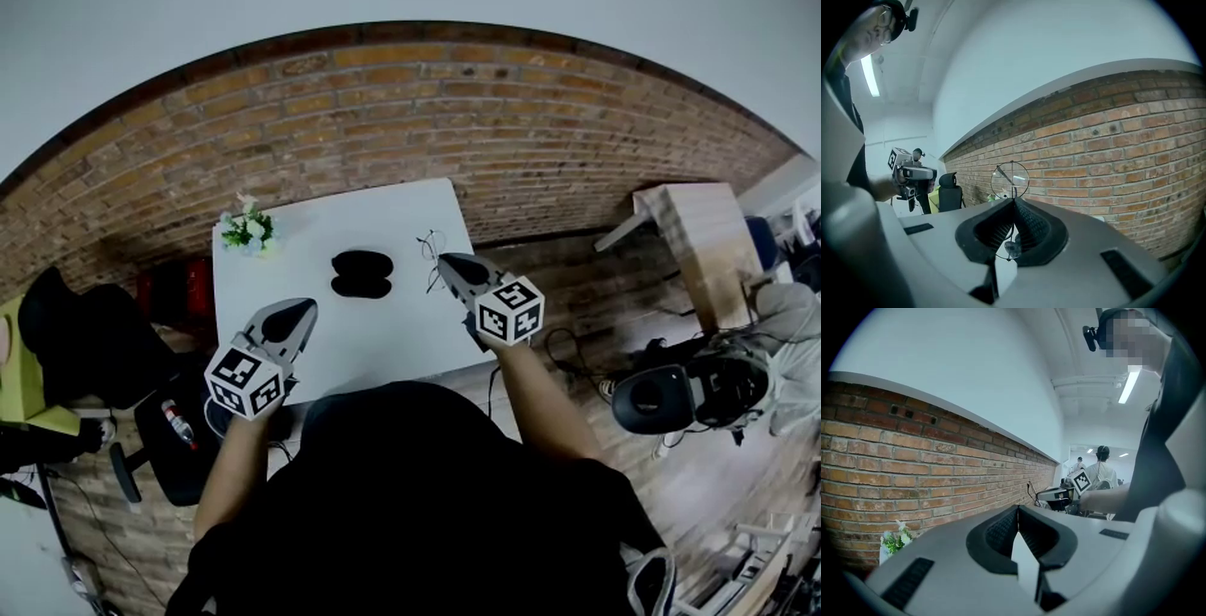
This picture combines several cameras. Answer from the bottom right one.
sensor-to-pixel x=969, y=450 distance: 0.508 meters
est. distance pixel x=992, y=465 to pixel x=983, y=415: 0.375 meters
3D dist pixel x=990, y=458 to pixel x=1063, y=497: 0.530 meters
depth of pixel x=990, y=458: 0.647 meters
nearer to lens (pixel x=992, y=465 / pixel x=1003, y=392): Pixel x=1003, y=392
pixel x=983, y=415 z distance from camera: 0.398 meters
camera-to-pixel x=1063, y=497 distance: 0.278 meters
pixel x=969, y=450 / pixel x=1003, y=392 distance: 0.416 meters
